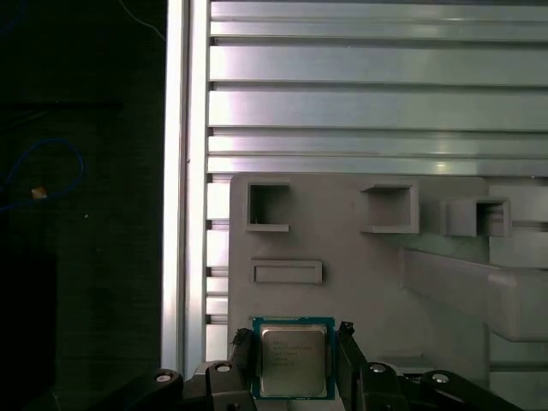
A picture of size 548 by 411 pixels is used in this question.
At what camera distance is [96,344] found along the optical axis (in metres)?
1.124

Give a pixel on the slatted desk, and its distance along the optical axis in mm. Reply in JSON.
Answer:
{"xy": [377, 103], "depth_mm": 293}

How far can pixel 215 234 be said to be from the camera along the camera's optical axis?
28.9 centimetres

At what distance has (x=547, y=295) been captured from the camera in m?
0.142

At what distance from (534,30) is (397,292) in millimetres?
260

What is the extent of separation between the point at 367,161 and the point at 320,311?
133 mm

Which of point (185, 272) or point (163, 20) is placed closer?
point (185, 272)

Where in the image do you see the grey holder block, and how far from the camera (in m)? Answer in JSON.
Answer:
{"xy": [360, 283], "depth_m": 0.281}

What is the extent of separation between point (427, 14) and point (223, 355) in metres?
0.344

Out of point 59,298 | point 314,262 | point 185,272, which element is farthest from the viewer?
point 59,298

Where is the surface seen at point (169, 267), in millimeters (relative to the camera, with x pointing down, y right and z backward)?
(48, -87, -286)

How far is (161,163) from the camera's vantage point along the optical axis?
3.768 feet

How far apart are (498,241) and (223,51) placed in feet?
0.951

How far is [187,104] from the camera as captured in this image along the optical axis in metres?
0.294

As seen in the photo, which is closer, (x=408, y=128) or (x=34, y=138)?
(x=408, y=128)

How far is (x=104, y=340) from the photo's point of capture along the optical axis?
3.689 feet

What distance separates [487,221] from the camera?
0.261m

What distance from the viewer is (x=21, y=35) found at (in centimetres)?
116.5

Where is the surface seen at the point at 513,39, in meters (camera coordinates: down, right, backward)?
(-0.150, 0.211, -0.295)

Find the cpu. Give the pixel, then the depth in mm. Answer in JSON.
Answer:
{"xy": [294, 361], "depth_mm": 149}
